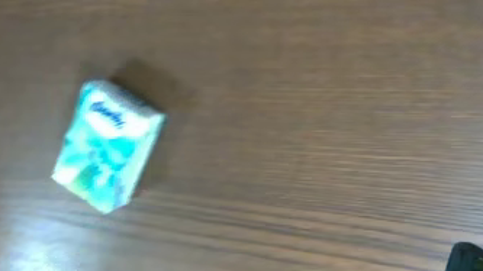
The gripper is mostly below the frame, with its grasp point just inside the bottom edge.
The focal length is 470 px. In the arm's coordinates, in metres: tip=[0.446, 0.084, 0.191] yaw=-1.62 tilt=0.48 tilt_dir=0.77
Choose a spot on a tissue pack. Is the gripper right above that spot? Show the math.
Tissue pack: pixel (110, 136)
Going straight down, the gripper lands at: (334, 119)
Gap right in the picture ≈ -0.136 m
Gap up in the picture ≈ -0.015 m
Picture right, in the arm's axes = (cos(yaw), sin(yaw)) = (cos(-1.62), sin(-1.62)) = (-0.049, -0.999)
Picture up, in the arm's axes = (-sin(yaw), cos(yaw)) = (0.999, -0.049)
Move = gap right × picture right + gap up × picture up = -0.136 × (-0.049, -0.999) + (-0.015) × (0.999, -0.049) = (-0.008, 0.137) m
Target = tip + move = (0.446, 0.084) + (-0.008, 0.137) = (0.438, 0.221) m
Length of the move = √((-0.008)² + 0.137²) = 0.137 m
Lined up (within 0.02 m)? 0.137 ≥ 0.02, so no
